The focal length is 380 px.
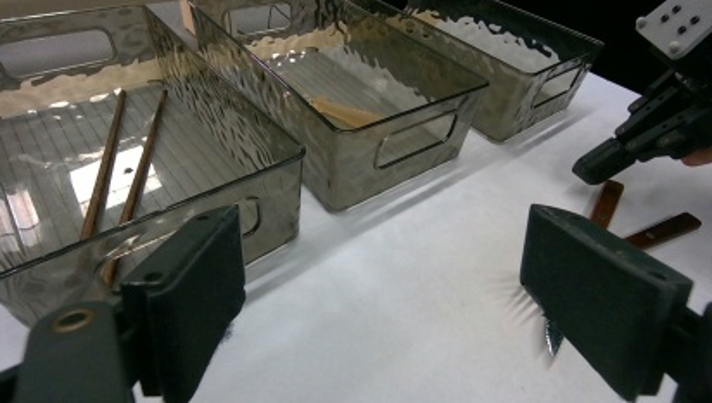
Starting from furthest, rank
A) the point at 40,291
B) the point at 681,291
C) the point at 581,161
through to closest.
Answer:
the point at 581,161, the point at 40,291, the point at 681,291

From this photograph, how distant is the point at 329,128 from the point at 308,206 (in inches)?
2.97

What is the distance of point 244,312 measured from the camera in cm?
22.3

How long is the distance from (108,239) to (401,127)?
186mm

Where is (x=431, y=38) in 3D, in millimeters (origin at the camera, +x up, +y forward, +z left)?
(168, 387, -78)

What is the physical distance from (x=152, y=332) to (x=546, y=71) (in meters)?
0.373

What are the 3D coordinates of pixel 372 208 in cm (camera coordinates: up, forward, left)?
(-0.5, 29.6, -1.3)

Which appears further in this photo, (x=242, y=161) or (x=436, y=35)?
(x=436, y=35)

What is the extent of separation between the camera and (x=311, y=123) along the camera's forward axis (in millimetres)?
253

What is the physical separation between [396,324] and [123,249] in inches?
6.02

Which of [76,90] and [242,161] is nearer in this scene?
[242,161]

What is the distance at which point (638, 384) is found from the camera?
0.065 metres

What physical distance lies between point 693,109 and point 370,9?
32.1 centimetres

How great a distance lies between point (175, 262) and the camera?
72 millimetres

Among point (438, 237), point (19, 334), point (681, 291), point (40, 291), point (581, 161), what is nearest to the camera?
point (681, 291)

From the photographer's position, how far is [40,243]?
0.776 feet

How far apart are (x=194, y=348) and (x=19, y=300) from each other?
13.5 centimetres

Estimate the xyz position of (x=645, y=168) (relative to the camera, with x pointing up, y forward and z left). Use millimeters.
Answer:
(33, 377, -293)

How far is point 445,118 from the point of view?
1.087ft

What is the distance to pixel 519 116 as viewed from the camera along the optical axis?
0.363 metres

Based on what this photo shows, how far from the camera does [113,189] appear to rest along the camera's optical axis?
275 mm

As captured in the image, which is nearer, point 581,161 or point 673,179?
point 581,161

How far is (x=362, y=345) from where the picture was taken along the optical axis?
0.217 m
